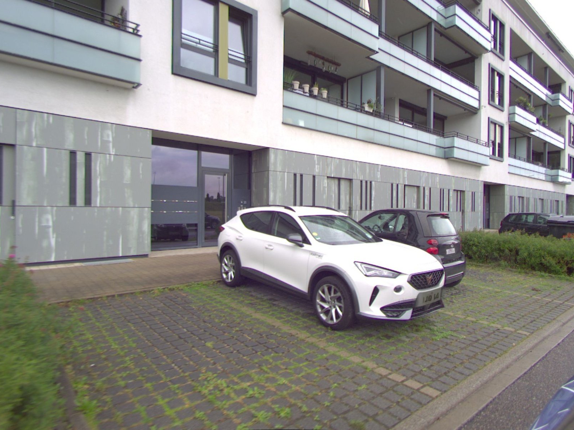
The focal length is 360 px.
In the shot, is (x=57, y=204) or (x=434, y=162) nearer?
(x=57, y=204)

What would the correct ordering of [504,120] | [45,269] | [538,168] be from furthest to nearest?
[538,168]
[504,120]
[45,269]

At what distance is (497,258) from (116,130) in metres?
10.8

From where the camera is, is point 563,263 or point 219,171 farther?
point 219,171

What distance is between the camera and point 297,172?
12702 millimetres

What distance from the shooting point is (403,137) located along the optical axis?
56.3 feet

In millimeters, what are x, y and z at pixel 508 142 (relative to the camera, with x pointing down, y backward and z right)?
(-5054, -25841, 16054)

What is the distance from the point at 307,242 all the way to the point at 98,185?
6003 millimetres

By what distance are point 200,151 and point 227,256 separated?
563cm

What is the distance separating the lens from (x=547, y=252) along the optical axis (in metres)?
9.03

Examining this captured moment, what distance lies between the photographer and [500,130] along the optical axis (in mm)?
25134

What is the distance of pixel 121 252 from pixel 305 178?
6.65 metres

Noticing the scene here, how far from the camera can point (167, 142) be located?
1135 cm

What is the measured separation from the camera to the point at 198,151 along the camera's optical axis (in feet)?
37.4

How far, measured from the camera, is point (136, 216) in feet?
30.0

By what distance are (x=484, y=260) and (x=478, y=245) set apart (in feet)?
1.44

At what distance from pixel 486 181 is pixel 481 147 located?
4.49 meters

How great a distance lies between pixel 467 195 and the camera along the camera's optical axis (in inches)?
854

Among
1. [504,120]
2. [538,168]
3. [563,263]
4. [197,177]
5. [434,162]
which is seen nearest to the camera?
[563,263]

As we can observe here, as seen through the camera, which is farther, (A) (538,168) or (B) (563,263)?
(A) (538,168)

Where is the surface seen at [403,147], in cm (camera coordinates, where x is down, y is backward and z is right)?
(-311, -1700, 557)

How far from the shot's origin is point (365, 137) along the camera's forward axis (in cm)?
1523

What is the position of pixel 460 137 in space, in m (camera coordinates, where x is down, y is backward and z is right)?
(-5.05, -24.05, 11.71)
